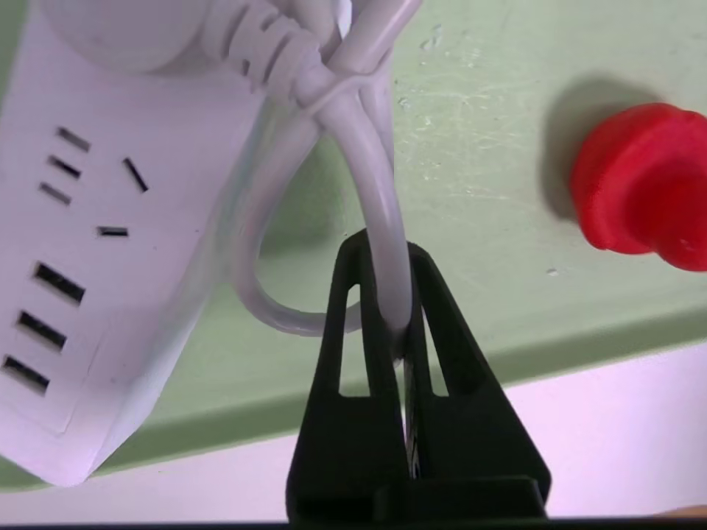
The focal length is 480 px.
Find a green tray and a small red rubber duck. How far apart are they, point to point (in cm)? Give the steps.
Green tray: pixel (518, 68), depth ≈ 13.4 cm
Small red rubber duck: pixel (659, 207), depth ≈ 13.1 cm
Gap across the image ≈ 5.5 cm
Depth gap = 13.4 - 13.1 = 0.3 cm
Straight-line distance = √(gap across the image² + depth gap²) = √(5.5² + 0.3²) = 5.5 cm
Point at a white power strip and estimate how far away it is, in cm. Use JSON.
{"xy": [83, 277], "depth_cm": 10.6}
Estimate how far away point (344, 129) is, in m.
0.085
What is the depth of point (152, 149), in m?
0.093
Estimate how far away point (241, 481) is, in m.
0.200
